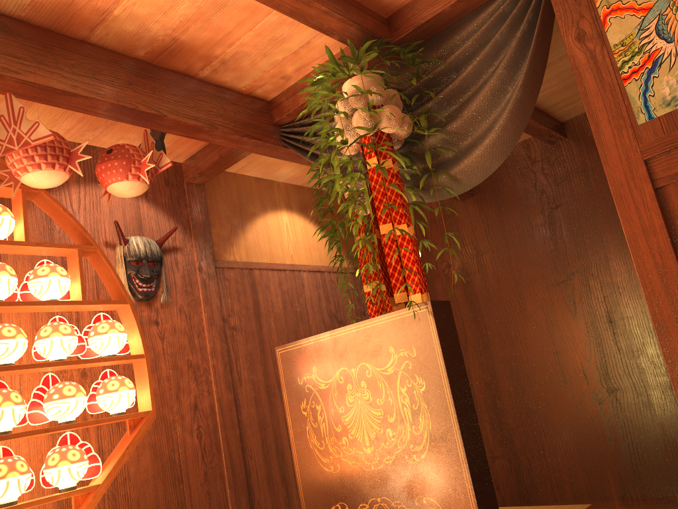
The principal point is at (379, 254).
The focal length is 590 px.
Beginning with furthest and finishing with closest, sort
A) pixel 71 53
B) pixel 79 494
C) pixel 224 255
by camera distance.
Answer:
1. pixel 224 255
2. pixel 71 53
3. pixel 79 494

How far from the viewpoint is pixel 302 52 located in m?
2.69

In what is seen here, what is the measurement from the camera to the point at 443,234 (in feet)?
15.5

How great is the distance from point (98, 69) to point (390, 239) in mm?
1343

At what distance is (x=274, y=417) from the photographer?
348cm

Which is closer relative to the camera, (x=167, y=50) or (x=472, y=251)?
(x=167, y=50)

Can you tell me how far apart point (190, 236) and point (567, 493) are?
3.00m

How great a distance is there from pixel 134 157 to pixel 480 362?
3063mm

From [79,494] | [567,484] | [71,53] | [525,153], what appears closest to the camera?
[79,494]

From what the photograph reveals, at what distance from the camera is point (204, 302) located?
3.34 meters

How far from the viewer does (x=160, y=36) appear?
2387mm

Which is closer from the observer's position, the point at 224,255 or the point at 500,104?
the point at 500,104

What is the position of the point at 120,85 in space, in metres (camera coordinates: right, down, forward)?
(-1.06, -0.69, 2.38)

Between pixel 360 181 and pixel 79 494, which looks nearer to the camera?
pixel 79 494

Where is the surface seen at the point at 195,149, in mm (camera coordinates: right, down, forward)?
(-1070, -609, 3399)

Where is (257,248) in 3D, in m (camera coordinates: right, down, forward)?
(-0.79, -0.04, 3.78)

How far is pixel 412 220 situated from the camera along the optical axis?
249cm

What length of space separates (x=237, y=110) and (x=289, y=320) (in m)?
1.48

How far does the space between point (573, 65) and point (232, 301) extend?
7.68 feet

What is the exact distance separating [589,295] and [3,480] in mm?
3390

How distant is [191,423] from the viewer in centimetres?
306

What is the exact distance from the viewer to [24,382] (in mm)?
2526

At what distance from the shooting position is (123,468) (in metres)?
2.73
